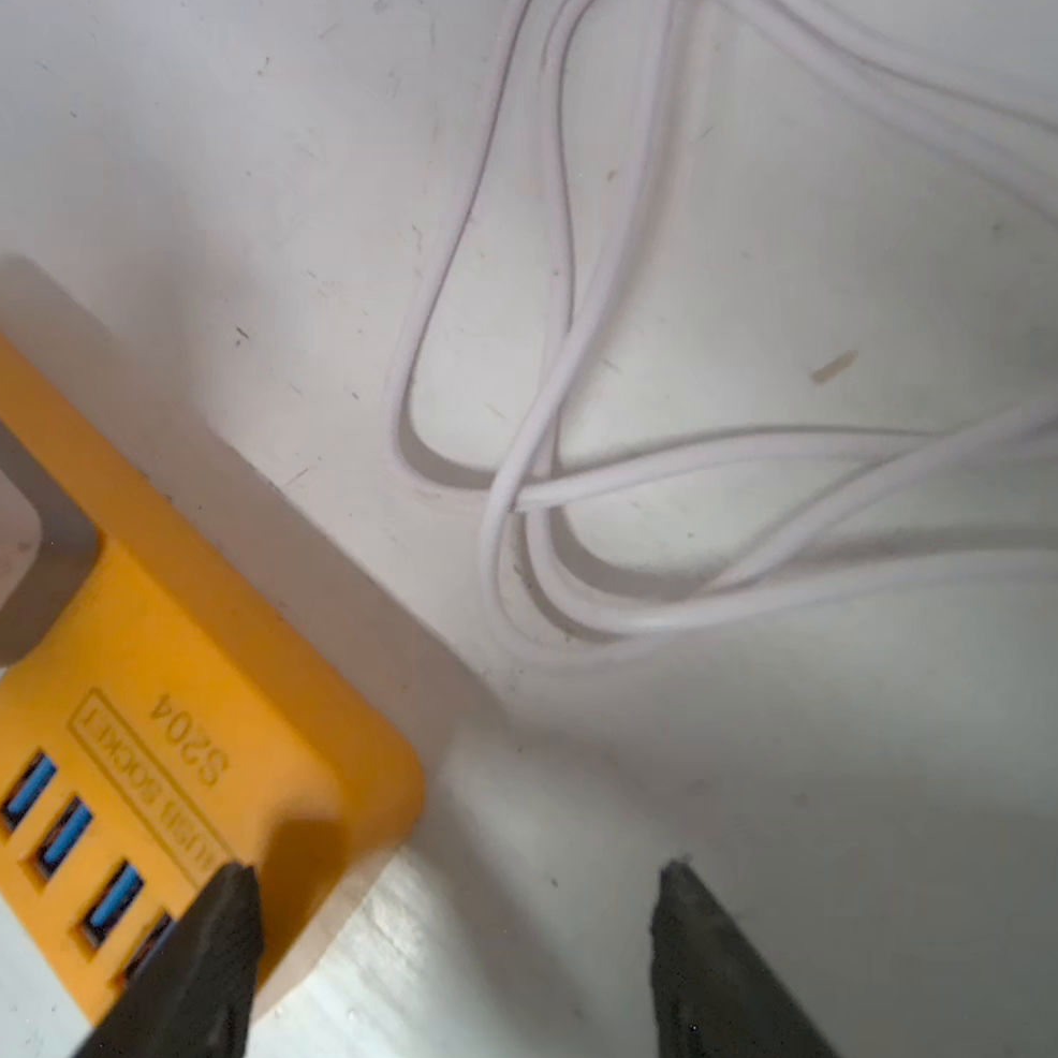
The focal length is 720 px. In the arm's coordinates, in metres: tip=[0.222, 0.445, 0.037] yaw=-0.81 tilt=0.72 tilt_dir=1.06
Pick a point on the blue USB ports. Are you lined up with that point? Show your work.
Blue USB ports: pixel (61, 832)
Spot straight below the gripper: (488, 855)
Gap right in the image ≈ -0.059 m
Gap up in the image ≈ 0.005 m
Image right, in the arm's axes = (cos(yaw), sin(yaw)) = (cos(-0.81), sin(-0.81)) = (0.689, -0.724)
Image up, in the arm's axes = (-sin(yaw), cos(yaw)) = (0.724, 0.689)
Move = gap right × image right + gap up × image up = -0.059 × (0.689, -0.724) + 0.005 × (0.724, 0.689) = (-0.037, 0.046) m
Goal = tip + move = (0.222, 0.445) + (-0.037, 0.046) = (0.185, 0.491) m
Length of the move = √((-0.037)² + 0.046²) = 0.059 m
Lined up (within 0.02 m)? 0.059 ≥ 0.02, so no
